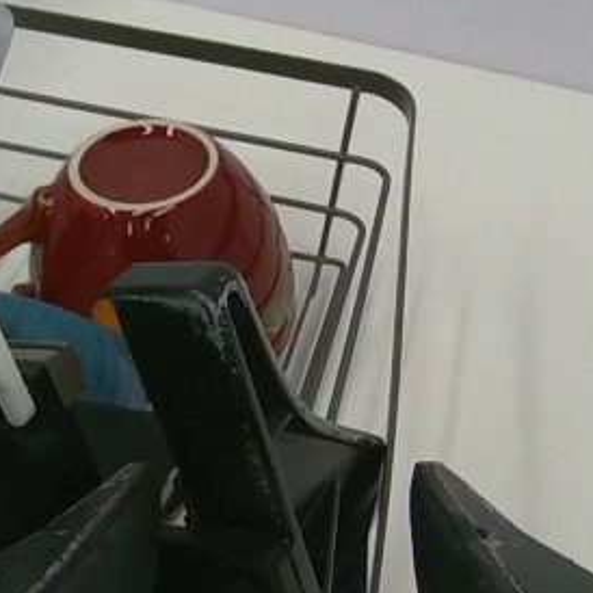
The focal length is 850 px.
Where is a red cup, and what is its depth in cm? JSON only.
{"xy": [148, 191], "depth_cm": 30.5}
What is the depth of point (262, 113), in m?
0.53
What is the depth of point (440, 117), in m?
0.53
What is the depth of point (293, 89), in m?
0.54
